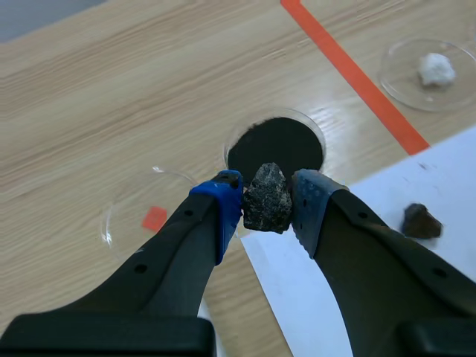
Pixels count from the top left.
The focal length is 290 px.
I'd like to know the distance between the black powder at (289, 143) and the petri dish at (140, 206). 14.3 cm
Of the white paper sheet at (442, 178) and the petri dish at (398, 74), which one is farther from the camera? the petri dish
